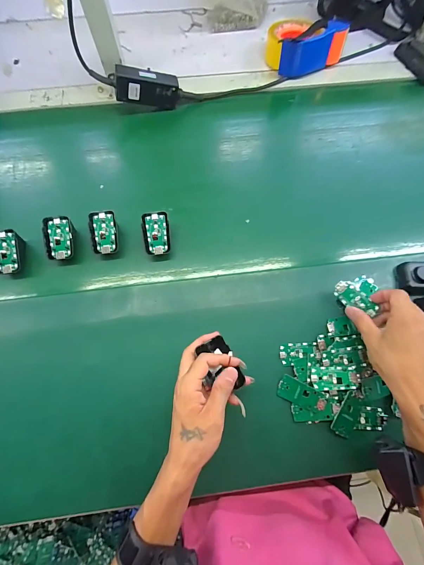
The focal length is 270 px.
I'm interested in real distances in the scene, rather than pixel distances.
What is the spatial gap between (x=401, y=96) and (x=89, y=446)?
3.048 ft

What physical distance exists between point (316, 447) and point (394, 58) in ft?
2.645

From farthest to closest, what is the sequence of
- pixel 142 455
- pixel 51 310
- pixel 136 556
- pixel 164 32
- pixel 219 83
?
pixel 164 32 → pixel 219 83 → pixel 51 310 → pixel 142 455 → pixel 136 556

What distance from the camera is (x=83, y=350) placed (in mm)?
416

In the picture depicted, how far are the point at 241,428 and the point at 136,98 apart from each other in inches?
23.92

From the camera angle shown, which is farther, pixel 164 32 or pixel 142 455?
pixel 164 32

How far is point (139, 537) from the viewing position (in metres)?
0.275

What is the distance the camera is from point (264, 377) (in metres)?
0.402

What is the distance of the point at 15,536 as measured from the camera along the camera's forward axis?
601mm

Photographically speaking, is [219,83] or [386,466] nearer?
[386,466]

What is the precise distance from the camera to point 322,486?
472 millimetres

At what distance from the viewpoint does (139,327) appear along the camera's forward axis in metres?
0.420

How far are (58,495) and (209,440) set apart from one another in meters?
0.234

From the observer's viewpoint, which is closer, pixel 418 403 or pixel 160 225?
pixel 418 403

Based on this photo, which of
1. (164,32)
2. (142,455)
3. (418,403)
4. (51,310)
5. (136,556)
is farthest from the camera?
(164,32)

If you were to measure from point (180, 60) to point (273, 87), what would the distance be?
0.215 m

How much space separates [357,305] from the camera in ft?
1.309

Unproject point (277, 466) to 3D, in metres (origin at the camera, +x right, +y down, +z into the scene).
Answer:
(0.090, 0.253, 0.377)

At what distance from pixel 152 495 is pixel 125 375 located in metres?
0.159

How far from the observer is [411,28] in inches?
25.05

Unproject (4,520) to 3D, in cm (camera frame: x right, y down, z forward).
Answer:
(-26.4, 30.3, 34.7)

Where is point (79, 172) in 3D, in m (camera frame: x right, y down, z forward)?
(-0.317, -0.264, 0.653)

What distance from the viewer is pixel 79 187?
0.668 m
